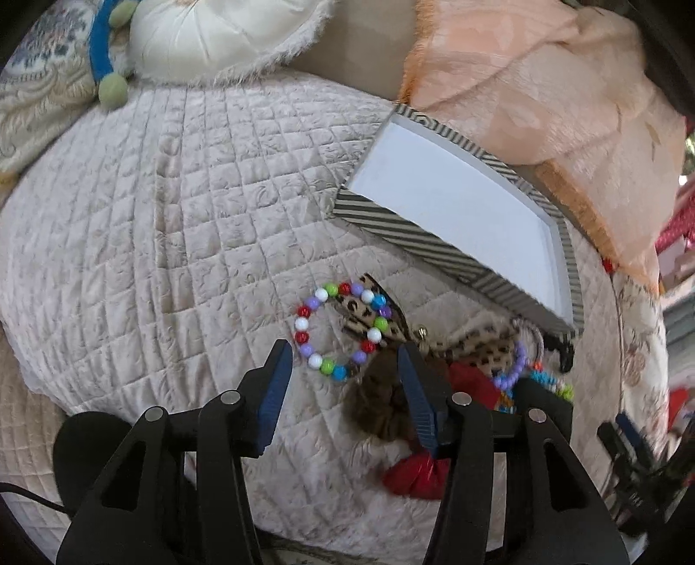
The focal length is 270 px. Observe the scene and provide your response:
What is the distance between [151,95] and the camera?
0.263m

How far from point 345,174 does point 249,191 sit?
0.340 ft

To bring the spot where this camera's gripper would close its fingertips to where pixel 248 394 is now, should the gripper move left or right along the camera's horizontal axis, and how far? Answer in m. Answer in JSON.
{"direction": "left", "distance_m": 0.032}

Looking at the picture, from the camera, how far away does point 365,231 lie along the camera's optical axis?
0.242 m

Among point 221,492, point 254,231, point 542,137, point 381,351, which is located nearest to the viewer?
point 221,492

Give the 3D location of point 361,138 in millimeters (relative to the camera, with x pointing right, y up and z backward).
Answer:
(23, 188, -308)

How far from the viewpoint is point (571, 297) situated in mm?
270

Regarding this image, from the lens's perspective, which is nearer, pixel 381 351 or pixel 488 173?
pixel 381 351

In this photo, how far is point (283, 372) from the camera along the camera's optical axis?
10.2 centimetres

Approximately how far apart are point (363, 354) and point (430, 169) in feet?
0.833

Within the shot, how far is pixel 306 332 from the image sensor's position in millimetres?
184

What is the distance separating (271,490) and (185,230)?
211mm

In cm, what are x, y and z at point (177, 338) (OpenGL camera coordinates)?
(-11.7, -3.8, -16.0)

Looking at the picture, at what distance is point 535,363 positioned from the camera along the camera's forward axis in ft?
0.712

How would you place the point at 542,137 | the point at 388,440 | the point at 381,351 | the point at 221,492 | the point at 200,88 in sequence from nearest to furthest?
the point at 221,492 < the point at 388,440 < the point at 381,351 < the point at 200,88 < the point at 542,137

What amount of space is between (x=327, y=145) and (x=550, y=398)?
36.9 centimetres

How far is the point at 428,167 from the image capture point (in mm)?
310

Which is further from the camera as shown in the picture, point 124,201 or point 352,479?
point 124,201

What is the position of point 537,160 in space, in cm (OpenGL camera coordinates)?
(34.5, 22.2, -34.7)

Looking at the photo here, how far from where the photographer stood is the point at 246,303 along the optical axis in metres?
0.186

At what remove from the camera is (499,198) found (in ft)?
1.098

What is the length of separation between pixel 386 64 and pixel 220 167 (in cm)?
36.6

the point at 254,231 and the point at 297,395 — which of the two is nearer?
the point at 297,395

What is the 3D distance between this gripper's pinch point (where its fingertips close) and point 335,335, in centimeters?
6.3

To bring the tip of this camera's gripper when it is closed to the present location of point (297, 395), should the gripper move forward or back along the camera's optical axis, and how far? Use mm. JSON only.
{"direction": "forward", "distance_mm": 37}

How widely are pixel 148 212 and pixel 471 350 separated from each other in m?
0.289

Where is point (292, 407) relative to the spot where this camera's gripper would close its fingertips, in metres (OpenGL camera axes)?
(-0.034, -0.046, -0.033)
